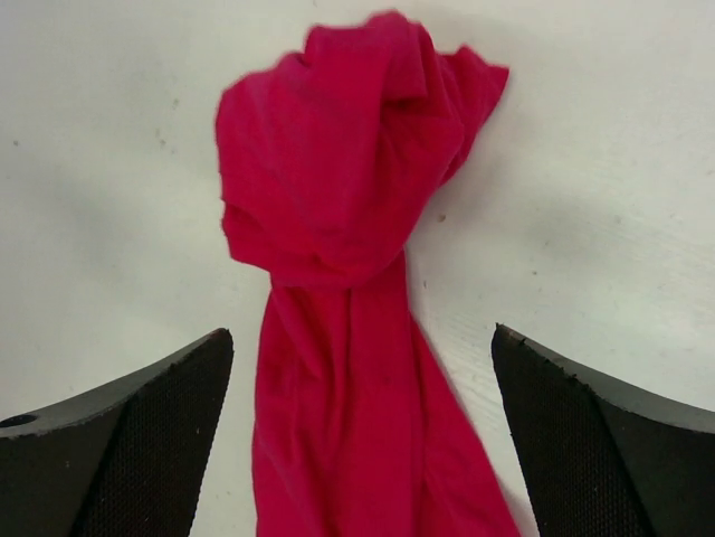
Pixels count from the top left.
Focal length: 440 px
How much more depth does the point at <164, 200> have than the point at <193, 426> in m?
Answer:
0.273m
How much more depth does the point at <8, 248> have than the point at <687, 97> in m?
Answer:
0.247m
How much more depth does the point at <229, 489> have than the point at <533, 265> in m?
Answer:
0.121m
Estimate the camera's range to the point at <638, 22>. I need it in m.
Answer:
0.240m
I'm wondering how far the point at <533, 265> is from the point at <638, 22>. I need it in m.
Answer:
0.146m
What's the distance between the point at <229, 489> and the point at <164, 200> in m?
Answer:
0.267m
